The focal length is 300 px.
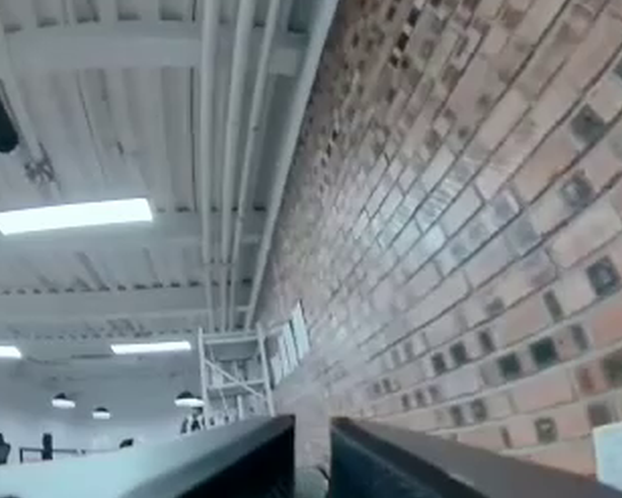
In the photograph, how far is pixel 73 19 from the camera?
124.4cm

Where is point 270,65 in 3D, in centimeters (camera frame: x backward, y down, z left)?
(-153.5, -100.7, 21.9)

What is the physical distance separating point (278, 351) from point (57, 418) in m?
4.068

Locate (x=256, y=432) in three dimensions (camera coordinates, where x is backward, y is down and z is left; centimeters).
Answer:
(-8.4, 5.7, 1.7)

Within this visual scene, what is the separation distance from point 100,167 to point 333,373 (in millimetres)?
2326

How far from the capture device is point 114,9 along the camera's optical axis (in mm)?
1284

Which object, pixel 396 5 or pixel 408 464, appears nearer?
pixel 408 464

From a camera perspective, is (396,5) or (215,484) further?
(396,5)

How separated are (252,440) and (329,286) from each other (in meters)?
1.212

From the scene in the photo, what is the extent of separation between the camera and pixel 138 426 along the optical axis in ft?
11.794

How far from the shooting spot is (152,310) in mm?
3688

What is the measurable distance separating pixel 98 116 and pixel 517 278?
8.069 feet

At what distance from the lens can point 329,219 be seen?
4.134 feet

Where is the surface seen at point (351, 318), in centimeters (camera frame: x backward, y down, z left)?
(-107.9, 25.3, -14.7)

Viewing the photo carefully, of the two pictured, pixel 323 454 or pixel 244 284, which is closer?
pixel 323 454

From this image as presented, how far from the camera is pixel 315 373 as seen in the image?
1.503 metres

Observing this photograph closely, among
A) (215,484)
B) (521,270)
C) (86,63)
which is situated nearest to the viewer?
(215,484)

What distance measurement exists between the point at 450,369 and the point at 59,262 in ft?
12.801

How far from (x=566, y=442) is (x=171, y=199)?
2.941 metres

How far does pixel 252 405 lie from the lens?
285.0 cm

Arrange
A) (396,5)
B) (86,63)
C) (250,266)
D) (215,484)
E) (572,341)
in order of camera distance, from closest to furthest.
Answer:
(215,484) < (572,341) < (396,5) < (86,63) < (250,266)

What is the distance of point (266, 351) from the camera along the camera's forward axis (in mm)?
2806

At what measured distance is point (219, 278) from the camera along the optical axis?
3212 mm
